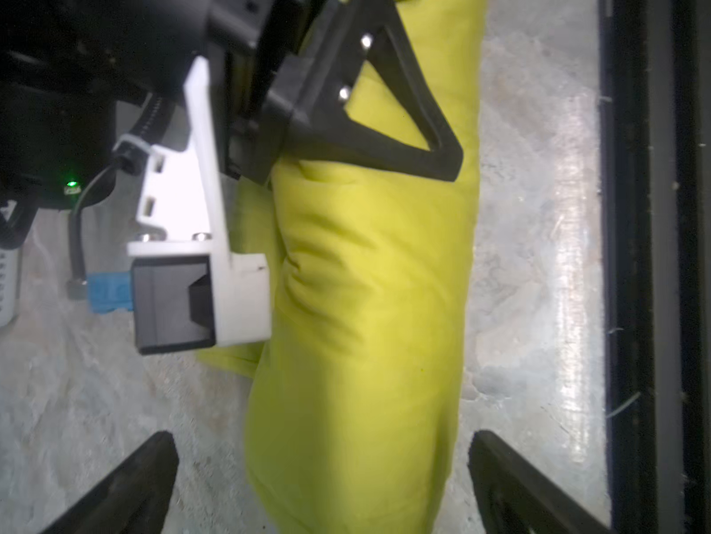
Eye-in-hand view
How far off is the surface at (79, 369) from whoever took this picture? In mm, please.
Around 267 millimeters.

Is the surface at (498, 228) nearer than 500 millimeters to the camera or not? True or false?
true

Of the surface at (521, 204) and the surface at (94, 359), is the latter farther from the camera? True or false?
true

